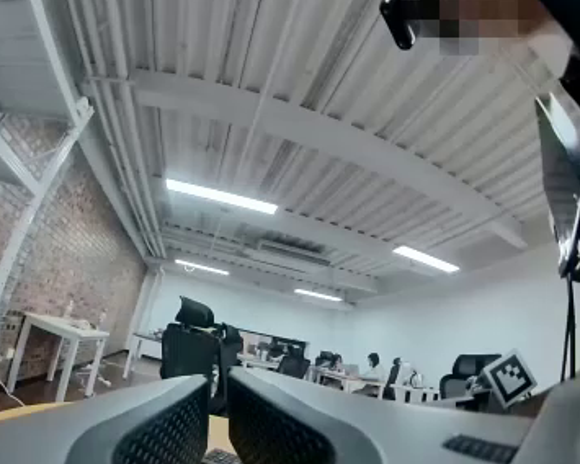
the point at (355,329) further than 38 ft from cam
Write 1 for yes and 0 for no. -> 0
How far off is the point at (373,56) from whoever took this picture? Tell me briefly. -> 5.5 ft, roughly.
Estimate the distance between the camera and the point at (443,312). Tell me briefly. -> 13.0 ft.
